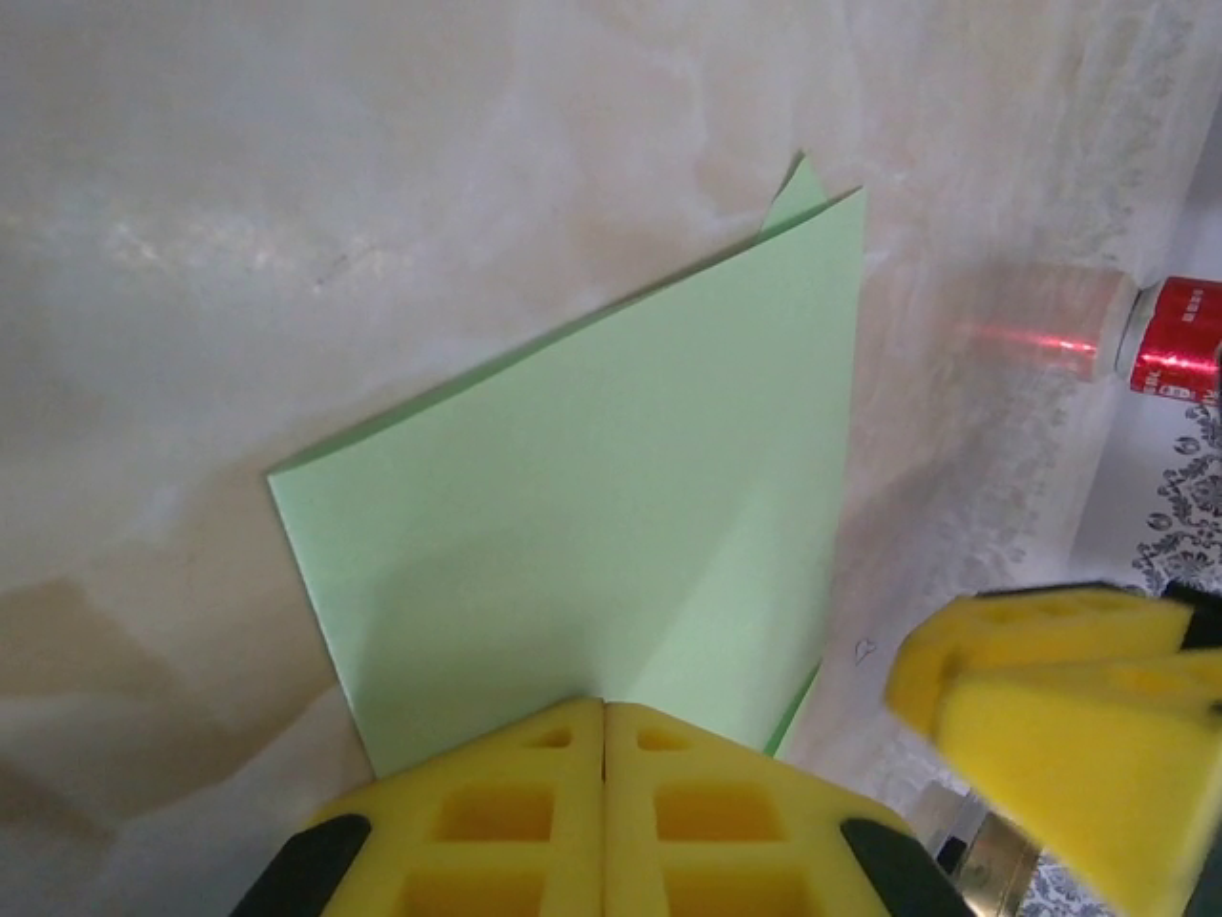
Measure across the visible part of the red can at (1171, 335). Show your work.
Physical size ≈ 6.4 cm
Edge pixels: (1165, 395), (1178, 277)
Size in the image = √((1178 - 1165)² + (395 - 277)²) = 119 px
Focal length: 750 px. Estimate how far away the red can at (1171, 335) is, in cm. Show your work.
Distance from the camera = focal length · physical size / size in the image = 750 · 6.4 / 119 = 40.3 cm
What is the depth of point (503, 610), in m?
0.077
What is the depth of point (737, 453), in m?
0.106
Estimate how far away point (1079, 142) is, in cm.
21.1
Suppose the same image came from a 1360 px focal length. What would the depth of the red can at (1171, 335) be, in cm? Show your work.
Distance from the camera = focal length · physical size / size in the image = 1360 · 6.4 / 119 = 73.1 cm
